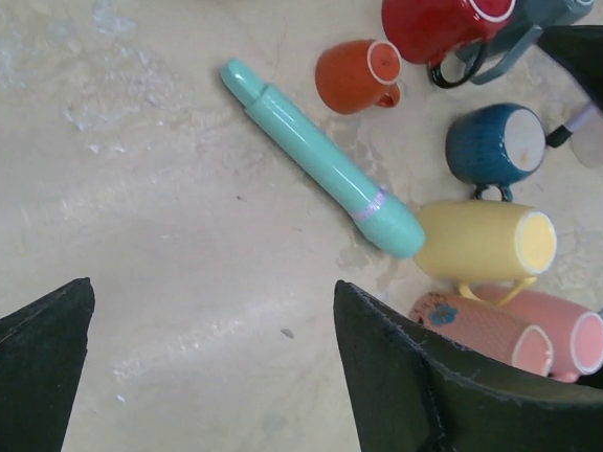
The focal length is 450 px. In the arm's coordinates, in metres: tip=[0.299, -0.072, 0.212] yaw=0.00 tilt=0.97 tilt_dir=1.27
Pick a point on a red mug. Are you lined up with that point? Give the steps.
Red mug: at (447, 7)
Where the gripper would land if lowered straight down: (114, 262)
Offset right in the image ≈ 0.266 m
Offset up in the image ≈ 0.221 m
Image right, in the arm's axes = (cos(yaw), sin(yaw)) = (cos(0.00), sin(0.00)) = (1.000, 0.000)
Image up, in the arm's axes = (-sin(yaw), cos(yaw)) = (0.000, 1.000)
Move = offset right * image right + offset up * image up = 0.266 * (1.000, 0.000) + 0.221 * (0.000, 1.000) = (0.266, 0.221) m
New position = tip + move = (0.299, -0.072) + (0.266, 0.221) = (0.565, 0.149) m
Length of the move = sqrt(0.266^2 + 0.221^2) = 0.346 m
Lined up (within 0.02 m)? 0.346 >= 0.02, so no
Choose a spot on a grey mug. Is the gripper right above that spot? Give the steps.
Grey mug: at (545, 2)
Where the gripper would land if lowered straight down: (114, 262)
Offset right in the image ≈ 0.357 m
Offset up in the image ≈ 0.234 m
Image right, in the arm's axes = (cos(yaw), sin(yaw)) = (cos(0.00), sin(0.00)) = (1.000, 0.000)
Image up, in the arm's axes = (-sin(yaw), cos(yaw)) = (0.000, 1.000)
Move = offset right * image right + offset up * image up = 0.357 * (1.000, 0.000) + 0.234 * (0.000, 1.000) = (0.357, 0.234) m
New position = tip + move = (0.299, -0.072) + (0.357, 0.234) = (0.656, 0.162) m
Length of the move = sqrt(0.357^2 + 0.234^2) = 0.427 m
Lined up (within 0.02 m)? 0.427 >= 0.02, so no
